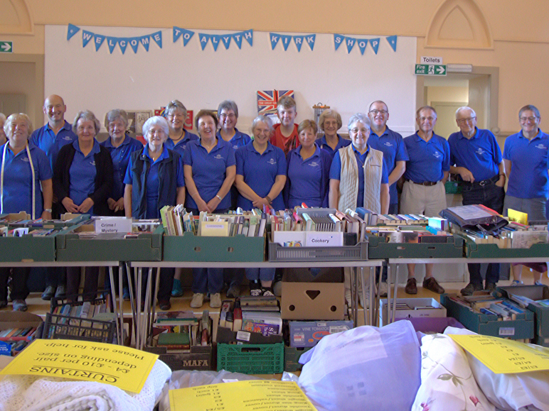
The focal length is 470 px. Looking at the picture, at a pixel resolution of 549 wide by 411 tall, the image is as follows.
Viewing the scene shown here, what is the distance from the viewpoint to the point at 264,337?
2557mm

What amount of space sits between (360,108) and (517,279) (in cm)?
264

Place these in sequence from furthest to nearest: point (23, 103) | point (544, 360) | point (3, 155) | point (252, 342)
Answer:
point (23, 103), point (3, 155), point (252, 342), point (544, 360)

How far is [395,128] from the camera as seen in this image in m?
5.75

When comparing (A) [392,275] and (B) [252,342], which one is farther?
(A) [392,275]

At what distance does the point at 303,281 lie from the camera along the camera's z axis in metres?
2.78

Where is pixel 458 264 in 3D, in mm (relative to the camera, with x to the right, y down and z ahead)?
(1804, 579, 4580)

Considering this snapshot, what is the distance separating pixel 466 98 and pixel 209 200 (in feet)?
24.5

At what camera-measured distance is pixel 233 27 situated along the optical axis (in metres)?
5.57

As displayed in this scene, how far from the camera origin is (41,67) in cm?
543

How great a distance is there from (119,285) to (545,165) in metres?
3.87

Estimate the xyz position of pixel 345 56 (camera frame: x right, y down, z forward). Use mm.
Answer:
(855, -1804, 5667)

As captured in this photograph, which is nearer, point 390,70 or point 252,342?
point 252,342

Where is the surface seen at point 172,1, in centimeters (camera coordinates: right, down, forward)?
(-118, -238, 548)

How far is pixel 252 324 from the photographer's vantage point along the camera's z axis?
256 cm

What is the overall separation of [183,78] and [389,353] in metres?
4.68

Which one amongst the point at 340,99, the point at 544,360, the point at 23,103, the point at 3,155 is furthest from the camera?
the point at 23,103

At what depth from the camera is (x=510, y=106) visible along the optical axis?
591 cm

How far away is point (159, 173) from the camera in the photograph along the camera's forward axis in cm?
369

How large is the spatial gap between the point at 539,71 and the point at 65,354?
6.51 metres

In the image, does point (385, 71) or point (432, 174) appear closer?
point (432, 174)

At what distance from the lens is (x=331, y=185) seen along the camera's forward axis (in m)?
3.77

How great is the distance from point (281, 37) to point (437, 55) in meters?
1.95
